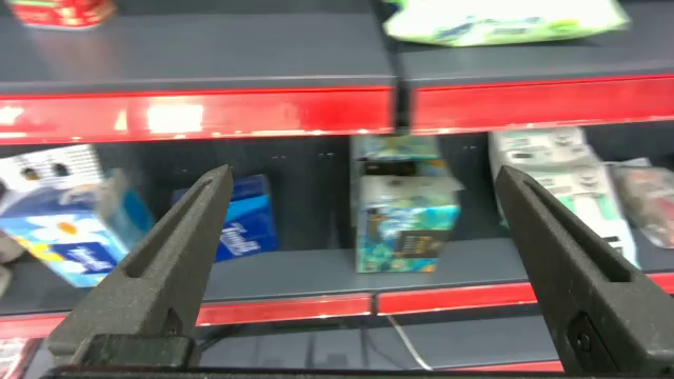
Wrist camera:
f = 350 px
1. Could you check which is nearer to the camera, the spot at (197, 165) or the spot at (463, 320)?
spot at (197, 165)
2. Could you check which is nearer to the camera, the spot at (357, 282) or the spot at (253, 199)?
spot at (253, 199)
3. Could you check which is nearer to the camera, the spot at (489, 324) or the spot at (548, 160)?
spot at (548, 160)
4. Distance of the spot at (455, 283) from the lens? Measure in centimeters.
58.3
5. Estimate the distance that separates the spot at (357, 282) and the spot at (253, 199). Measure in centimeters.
22.4
